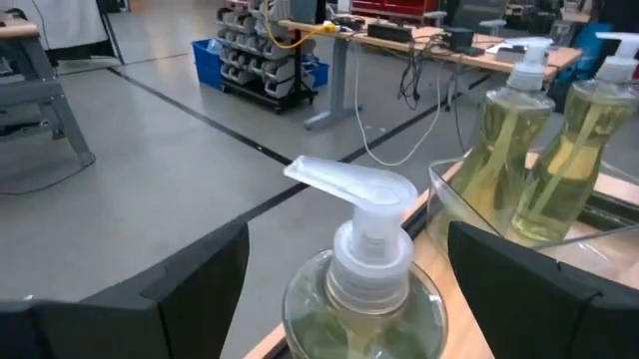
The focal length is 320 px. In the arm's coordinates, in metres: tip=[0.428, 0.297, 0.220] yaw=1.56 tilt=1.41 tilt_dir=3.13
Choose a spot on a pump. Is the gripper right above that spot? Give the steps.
Pump: at (348, 189)
Spot straight below the gripper: (352, 238)
Gap right in the image ≈ -0.002 m
Gap up in the image ≈ -0.002 m
Image right, in the arm's axes = (cos(yaw), sin(yaw)) = (cos(1.56), sin(1.56)) = (0.011, 1.000)
Image up, in the arm's axes = (-sin(yaw), cos(yaw)) = (-1.000, 0.011)
Move = gap right · image right + gap up · image up = -0.002 · (0.011, 1.000) + (-0.002) · (-1.000, 0.011) = (0.002, -0.002) m
Target = tip + move = (0.428, 0.297) + (0.002, -0.002) = (0.430, 0.295) m
Distance to move = √(0.002² + (-0.002)²) = 0.003 m
Lined up (within 0.02 m)? 0.003 < 0.02, so yes
